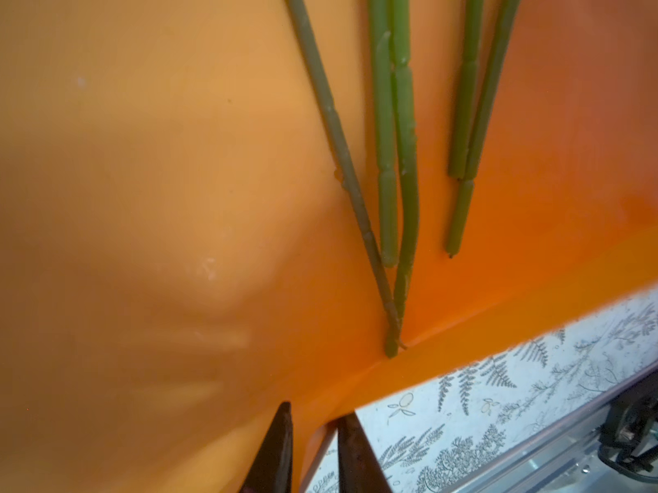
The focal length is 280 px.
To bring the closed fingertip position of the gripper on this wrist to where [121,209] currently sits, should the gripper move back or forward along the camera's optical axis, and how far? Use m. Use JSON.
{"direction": "back", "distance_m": 0.023}

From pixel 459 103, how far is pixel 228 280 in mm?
98

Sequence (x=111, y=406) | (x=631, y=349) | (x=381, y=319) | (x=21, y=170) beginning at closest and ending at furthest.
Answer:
(x=21, y=170)
(x=111, y=406)
(x=381, y=319)
(x=631, y=349)

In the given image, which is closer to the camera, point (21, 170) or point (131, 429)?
point (21, 170)

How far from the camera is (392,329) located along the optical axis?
12.0 cm

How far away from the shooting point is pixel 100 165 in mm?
65

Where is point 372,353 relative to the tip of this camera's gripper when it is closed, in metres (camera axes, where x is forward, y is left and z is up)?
(0.027, -0.023, 0.010)

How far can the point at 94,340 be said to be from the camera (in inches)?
2.92

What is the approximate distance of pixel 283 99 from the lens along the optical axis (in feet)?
0.252

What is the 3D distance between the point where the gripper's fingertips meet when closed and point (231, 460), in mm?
42

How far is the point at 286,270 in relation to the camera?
0.303 feet

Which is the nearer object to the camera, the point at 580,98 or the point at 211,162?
the point at 211,162

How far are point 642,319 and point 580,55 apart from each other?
246mm

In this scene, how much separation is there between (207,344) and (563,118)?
0.168 metres

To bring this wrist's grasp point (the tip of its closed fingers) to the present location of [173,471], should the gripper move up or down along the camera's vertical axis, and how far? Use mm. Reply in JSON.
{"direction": "down", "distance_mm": 22}

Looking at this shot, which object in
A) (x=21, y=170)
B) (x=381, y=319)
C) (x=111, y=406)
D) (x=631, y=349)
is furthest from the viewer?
(x=631, y=349)

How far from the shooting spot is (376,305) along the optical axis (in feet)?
0.369

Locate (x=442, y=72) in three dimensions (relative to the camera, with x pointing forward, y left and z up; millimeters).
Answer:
(96, -38, 54)

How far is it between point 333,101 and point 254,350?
0.080 m

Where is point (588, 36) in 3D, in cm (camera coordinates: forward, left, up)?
(11.9, -10.5, 7.9)

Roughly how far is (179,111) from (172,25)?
17 mm

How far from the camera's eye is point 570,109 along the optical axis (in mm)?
126

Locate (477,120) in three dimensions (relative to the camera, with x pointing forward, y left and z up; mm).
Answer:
(106, -55, 43)

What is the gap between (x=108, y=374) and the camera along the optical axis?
0.255 feet

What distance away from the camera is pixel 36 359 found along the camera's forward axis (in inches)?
2.72

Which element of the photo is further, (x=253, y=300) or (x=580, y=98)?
(x=580, y=98)
